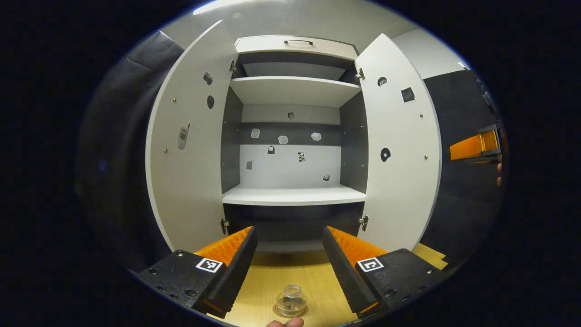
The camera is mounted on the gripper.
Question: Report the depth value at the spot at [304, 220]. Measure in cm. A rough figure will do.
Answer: 63 centimetres

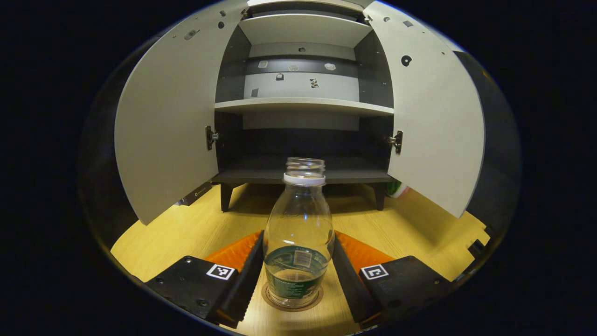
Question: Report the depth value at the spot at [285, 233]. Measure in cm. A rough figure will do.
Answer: 10 centimetres

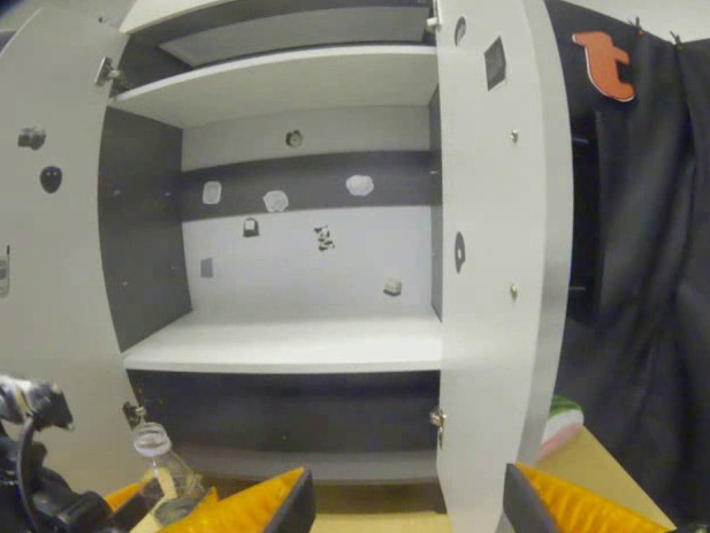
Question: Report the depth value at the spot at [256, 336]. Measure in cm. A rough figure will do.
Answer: 53 centimetres

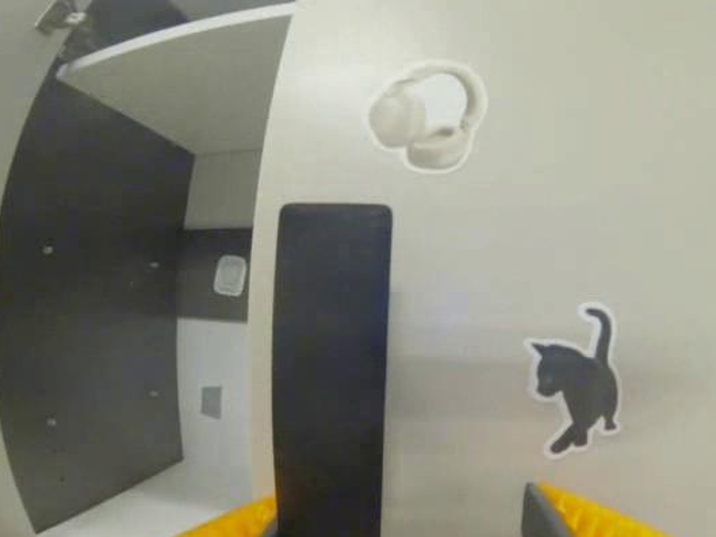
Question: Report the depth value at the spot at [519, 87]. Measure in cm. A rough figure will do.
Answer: 14 centimetres

